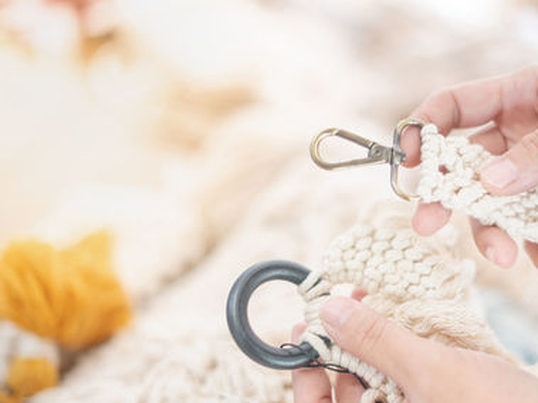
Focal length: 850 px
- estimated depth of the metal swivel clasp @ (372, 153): 450 millimetres.
